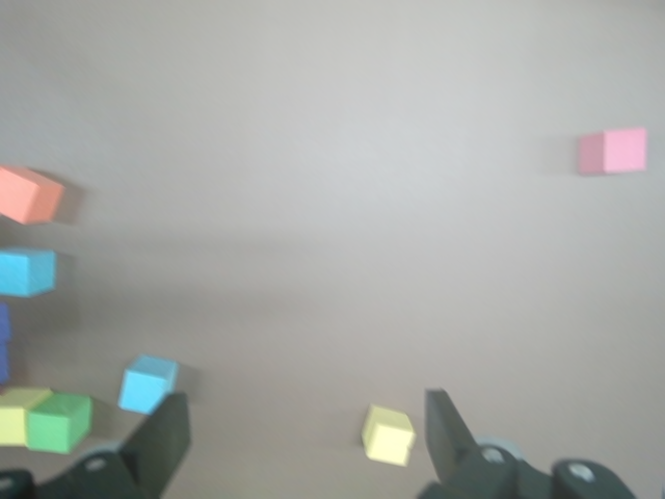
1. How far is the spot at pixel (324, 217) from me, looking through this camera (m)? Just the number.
0.631
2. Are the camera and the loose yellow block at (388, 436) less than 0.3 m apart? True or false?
False
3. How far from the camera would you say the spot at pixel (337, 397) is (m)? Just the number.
0.673
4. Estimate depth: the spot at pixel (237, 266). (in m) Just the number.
0.635
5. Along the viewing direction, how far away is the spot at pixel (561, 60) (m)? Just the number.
0.613
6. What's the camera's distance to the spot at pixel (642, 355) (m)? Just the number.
0.687
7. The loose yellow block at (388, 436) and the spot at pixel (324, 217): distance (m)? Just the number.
0.355
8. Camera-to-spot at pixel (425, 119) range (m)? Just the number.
0.618
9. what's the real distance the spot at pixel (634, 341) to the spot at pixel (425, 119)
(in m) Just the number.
0.522
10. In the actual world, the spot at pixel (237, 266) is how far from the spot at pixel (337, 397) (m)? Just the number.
0.274
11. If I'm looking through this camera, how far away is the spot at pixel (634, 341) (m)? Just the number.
0.683
